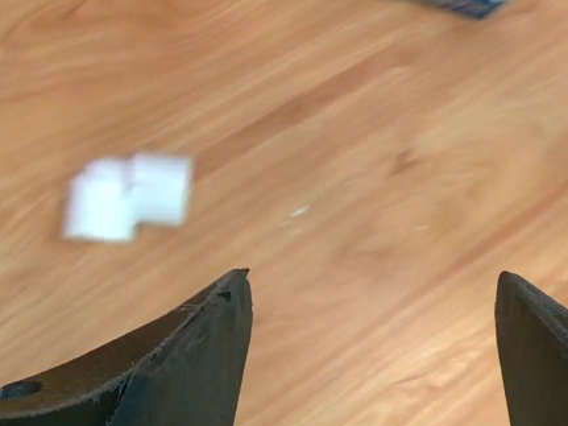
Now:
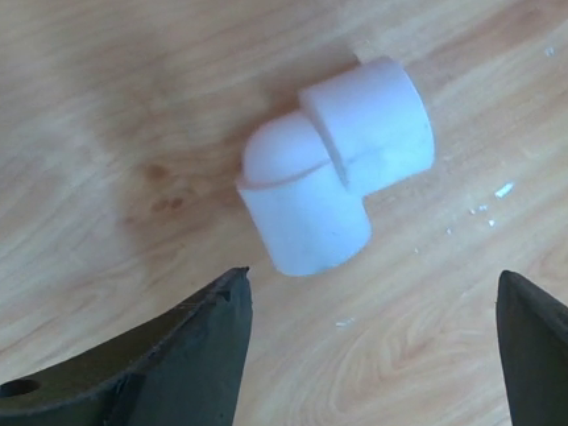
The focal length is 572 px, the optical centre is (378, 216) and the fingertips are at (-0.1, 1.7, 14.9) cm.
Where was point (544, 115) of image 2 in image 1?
[320, 163]
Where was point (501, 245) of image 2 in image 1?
[306, 247]
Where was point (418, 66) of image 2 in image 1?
[232, 139]
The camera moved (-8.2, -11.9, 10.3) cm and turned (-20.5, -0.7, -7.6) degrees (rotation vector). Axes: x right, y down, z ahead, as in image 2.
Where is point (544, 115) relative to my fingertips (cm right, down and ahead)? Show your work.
Same point in image 1: (320, 163)
Lens distortion: small
Without the rotation = (320, 163) rotated by (20.5, 0.7, 7.6) degrees = (344, -68)
Parallax in x = 344 - 544 = -200 px
Pixels from centre = 344 - 378 = -34 px
Depth = (focal length × move right - pixels from centre × move ahead) / parallax = (572 × (-8.2) - (-34) × 10.3) / (-200) = (-4690.4 - (-350.2)) / (-200) = -4340.2 / (-200) = 21.7 cm
Right of the camera = (x - centre x) × depth / focal length = (544 - 378) × 21.7 / 572 = 6.3 cm
Down from the camera = (y - centre y) × depth / focal length = (115 - 216) × 21.7 / 572 = -3.8 cm
Offset = (right, down, depth) - fingertips = (6.3, -3.8, 21.7) - (-0.1, 1.7, 14.9) = (6.4, -5.5, 6.8) cm
Between the fingers? no
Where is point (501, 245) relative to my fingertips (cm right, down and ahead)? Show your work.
Same point in image 1: (306, 247)
Lens distortion: small
Without the rotation = (306, 247) rotated by (20.5, 0.7, 7.6) degrees = (320, 27)
Parallax in y = 27 - 245 = -218 px
Pixels from centre = 27 - 216 = -189 px
Depth = (focal length × move down - pixels from centre × move ahead) / parallax = (572 × (-11.9) - (-189) × 10.3) / (-218) = (-6806.8 - (-1946.7)) / (-218) = -4860.1 / (-218) = 22.3 cm
Right of the camera = (x - centre x) × depth / focal length = (501 - 378) × 22.3 / 572 = 4.8 cm
Down from the camera = (y - centre y) × depth / focal length = (245 - 216) × 22.3 / 572 = 1.1 cm
Offset = (right, down, depth) - fingertips = (4.8, 1.1, 22.3) - (-0.1, 1.7, 14.9) = (4.9, -0.6, 7.4) cm
Between the fingers? no
